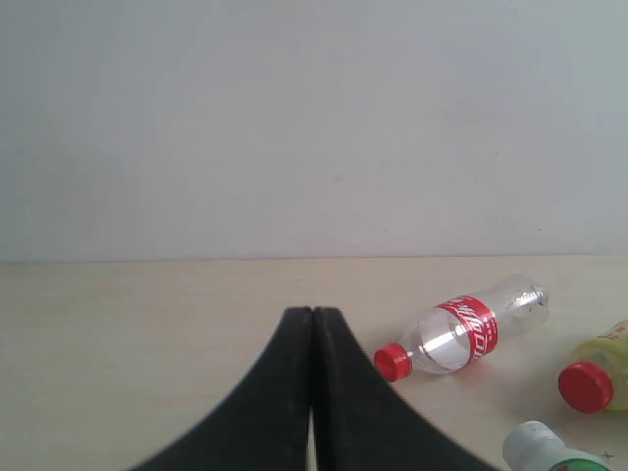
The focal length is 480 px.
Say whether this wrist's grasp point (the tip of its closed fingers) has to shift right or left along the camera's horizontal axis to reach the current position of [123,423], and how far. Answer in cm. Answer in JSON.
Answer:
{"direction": "left", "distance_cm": 15.6}

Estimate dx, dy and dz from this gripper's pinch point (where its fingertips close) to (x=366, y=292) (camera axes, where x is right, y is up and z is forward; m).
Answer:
(0.068, -0.069, 0.494)

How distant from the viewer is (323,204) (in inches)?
26.22

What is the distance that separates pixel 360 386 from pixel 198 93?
550 millimetres

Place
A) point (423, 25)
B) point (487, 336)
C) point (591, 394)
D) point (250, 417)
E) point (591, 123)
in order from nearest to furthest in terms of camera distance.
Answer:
point (250, 417)
point (591, 394)
point (487, 336)
point (423, 25)
point (591, 123)

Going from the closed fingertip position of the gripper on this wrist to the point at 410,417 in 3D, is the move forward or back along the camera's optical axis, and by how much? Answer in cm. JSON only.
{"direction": "back", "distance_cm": 4.7}

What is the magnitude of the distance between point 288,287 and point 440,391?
235 mm

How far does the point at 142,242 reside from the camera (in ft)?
2.153

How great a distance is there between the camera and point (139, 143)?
60.0 centimetres

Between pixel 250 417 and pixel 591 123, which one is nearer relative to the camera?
pixel 250 417

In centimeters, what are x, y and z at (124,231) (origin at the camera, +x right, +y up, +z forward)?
(-25.0, -2.3, 64.6)

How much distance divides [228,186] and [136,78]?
16.9 cm

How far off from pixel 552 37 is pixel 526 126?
0.112 meters

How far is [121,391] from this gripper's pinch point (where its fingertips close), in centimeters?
37.9

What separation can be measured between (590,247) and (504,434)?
460 mm

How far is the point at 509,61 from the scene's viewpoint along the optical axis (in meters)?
0.616

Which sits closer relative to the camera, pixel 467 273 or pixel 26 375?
pixel 26 375

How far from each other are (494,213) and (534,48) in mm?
228

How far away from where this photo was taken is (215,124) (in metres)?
0.600

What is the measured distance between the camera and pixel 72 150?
593mm

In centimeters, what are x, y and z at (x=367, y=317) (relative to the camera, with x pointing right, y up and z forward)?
(6.4, -12.0, 56.1)

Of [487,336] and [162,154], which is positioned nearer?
[487,336]

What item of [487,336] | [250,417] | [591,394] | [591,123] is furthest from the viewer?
[591,123]

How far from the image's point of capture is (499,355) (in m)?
0.508

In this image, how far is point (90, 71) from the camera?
558 mm

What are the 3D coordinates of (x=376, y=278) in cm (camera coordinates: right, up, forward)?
(8.7, -8.7, 65.5)

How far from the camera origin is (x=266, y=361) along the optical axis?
88 millimetres
